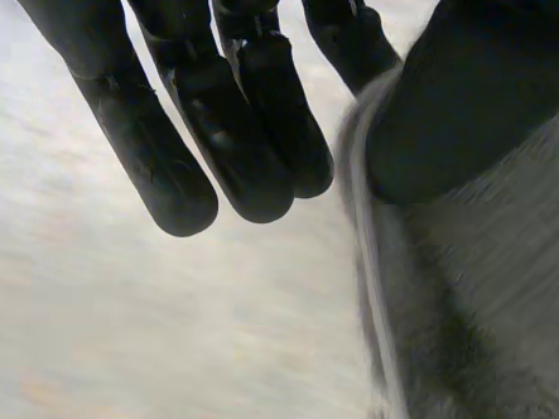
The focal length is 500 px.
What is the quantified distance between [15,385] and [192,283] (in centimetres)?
22.7

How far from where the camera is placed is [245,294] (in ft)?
1.917

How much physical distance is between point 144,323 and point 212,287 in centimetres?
8.8

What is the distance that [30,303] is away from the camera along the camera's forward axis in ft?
1.981

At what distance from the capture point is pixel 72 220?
0.633m

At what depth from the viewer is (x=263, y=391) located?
1.793 feet

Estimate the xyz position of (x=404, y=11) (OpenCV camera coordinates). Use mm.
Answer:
(178, -281, 703)

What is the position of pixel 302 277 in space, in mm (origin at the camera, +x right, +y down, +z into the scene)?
(27, 80, 586)

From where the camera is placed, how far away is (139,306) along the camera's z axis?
1.938 ft

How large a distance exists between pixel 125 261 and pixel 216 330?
141mm

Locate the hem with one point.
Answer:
[369, 295]

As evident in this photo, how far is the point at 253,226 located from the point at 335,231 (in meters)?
0.100

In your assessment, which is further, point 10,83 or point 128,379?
point 10,83

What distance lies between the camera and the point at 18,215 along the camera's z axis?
643 millimetres

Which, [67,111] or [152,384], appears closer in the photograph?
[152,384]

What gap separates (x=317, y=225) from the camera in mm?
605

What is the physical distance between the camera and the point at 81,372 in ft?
1.875
